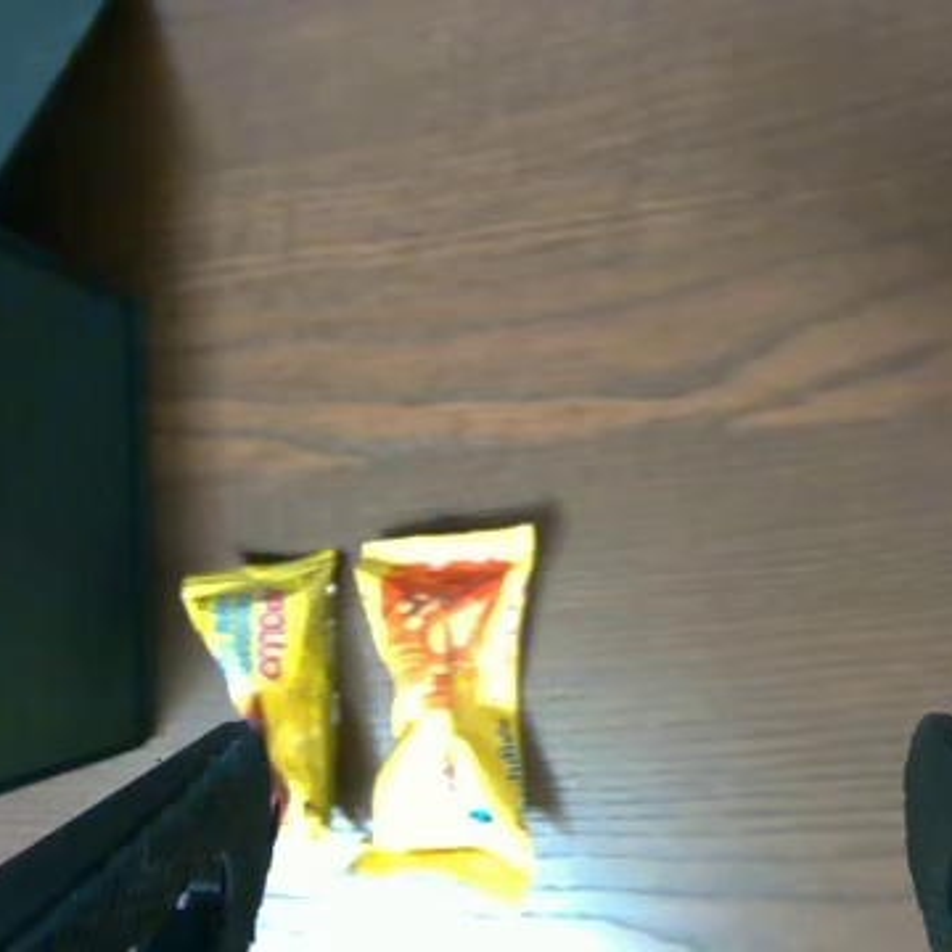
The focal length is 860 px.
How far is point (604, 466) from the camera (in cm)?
31.6
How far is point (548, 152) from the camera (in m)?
0.33
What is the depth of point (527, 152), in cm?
33.5
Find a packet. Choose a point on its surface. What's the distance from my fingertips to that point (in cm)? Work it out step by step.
Where the fingertips would meet: pixel (574, 786), depth ≈ 9.5 cm
Packet: pixel (440, 583), depth ≈ 29.5 cm
Ahead = object depth − fingertip depth = 29.5 − 9.5 = 20.0 cm
Right of the fingertips ≈ -4.7 cm
Down from the fingertips ≈ 0.4 cm
Total distance = √(ahead² + right² + down²) = √(20.0² + (-4.7)² + 0.4²) = 20.5 cm
